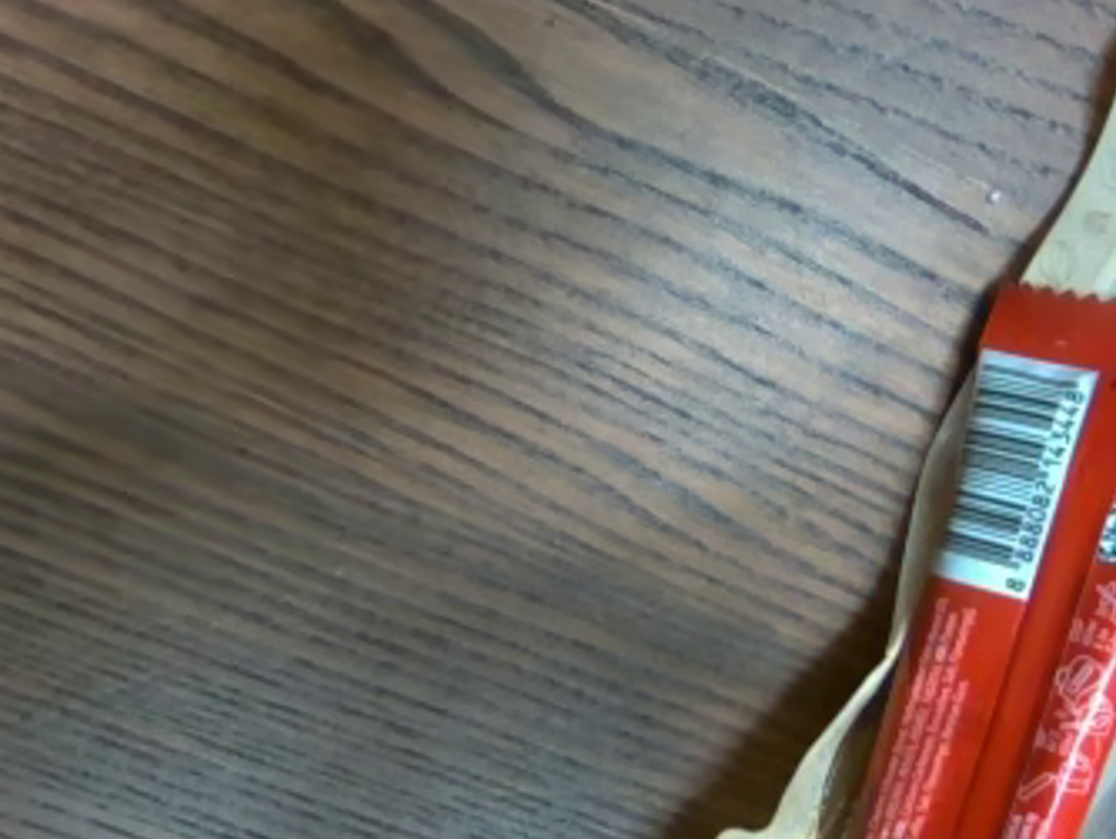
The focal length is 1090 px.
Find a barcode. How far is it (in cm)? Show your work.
Pixel: (1034, 392)
Edges: (976, 587), (1041, 362)
Apparent size = √((1041 − 976)² + (587 − 362)²) = 234 px
Real size ≈ 3.2 cm
Depth = focal length × real size ÷ apparent size = 1090 × 3.2 ÷ 234 = 14.9 cm
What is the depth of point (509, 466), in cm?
16.1
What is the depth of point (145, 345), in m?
0.153
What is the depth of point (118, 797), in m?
0.170
